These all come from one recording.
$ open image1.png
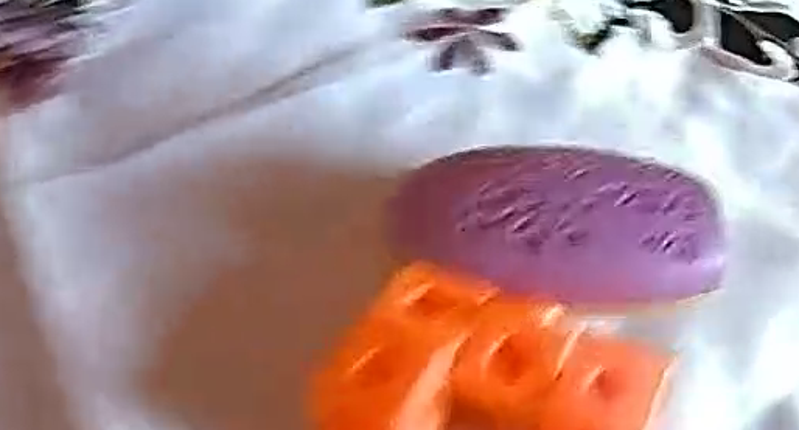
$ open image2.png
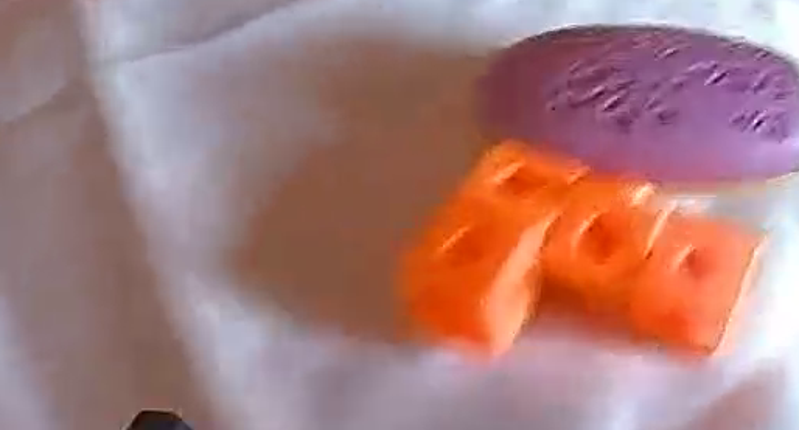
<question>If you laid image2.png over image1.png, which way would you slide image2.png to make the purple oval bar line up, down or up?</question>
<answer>Down</answer>
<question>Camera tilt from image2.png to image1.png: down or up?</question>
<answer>Up</answer>
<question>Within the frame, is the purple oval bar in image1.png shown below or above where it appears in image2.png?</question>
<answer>Below</answer>
